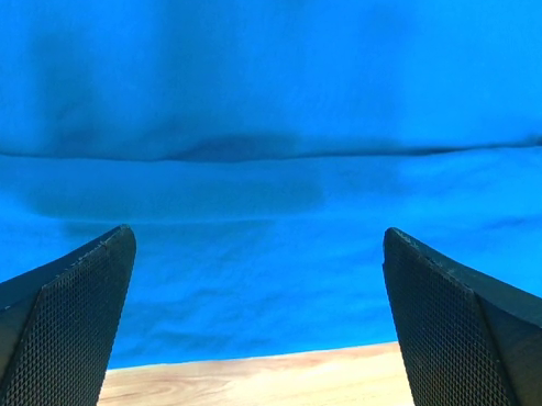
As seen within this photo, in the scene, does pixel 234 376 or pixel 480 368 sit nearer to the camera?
pixel 480 368

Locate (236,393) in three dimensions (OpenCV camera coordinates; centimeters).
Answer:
(-1.8, 9.8, 22.4)

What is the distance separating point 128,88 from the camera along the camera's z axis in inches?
6.32

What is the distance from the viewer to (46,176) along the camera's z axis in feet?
0.527

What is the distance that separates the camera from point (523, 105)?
0.218 m

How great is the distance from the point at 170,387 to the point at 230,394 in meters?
0.031

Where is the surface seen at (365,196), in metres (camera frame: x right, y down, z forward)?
(0.045, -0.003, 0.206)

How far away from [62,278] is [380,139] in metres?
0.149

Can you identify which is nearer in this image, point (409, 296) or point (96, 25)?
point (409, 296)

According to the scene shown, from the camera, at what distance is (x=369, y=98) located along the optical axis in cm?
19.1

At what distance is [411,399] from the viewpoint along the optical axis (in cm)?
26.3

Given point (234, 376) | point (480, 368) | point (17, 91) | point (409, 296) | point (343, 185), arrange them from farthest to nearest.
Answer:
1. point (234, 376)
2. point (343, 185)
3. point (17, 91)
4. point (409, 296)
5. point (480, 368)

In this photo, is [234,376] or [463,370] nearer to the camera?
[463,370]

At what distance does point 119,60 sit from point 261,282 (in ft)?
0.375

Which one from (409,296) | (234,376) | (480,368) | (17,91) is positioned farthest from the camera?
(234,376)

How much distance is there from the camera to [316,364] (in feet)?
0.766

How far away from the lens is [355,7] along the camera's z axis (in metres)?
0.176

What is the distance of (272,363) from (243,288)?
0.051m

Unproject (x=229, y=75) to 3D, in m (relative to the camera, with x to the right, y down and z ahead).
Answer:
(-0.017, -0.052, 0.170)

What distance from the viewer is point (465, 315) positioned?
0.300 feet

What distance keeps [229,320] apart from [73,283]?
11.3 centimetres

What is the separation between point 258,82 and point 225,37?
2.2cm

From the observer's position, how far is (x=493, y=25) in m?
0.199
